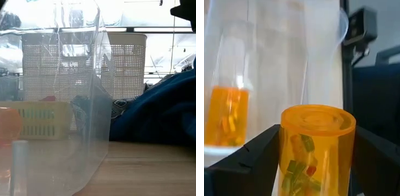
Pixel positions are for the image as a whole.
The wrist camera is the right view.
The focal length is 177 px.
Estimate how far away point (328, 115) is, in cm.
9.4
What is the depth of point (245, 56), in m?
0.227
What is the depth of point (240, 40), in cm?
22.5
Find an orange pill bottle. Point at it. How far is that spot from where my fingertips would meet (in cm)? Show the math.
Where the fingertips would meet: pixel (315, 130), depth ~ 11.0 cm
Orange pill bottle: pixel (315, 147), depth ~ 7.5 cm
Ahead = object depth - fingertip depth = 7.5 - 11.0 = -3.5 cm
Right of the fingertips ~ -0.3 cm
Down from the fingertips ~ 0.1 cm
Straight-line distance = sqrt(ahead**2 + right**2 + down**2) = sqrt((-3.5)**2 + (-0.3)**2 + 0.1**2) = 3.5 cm
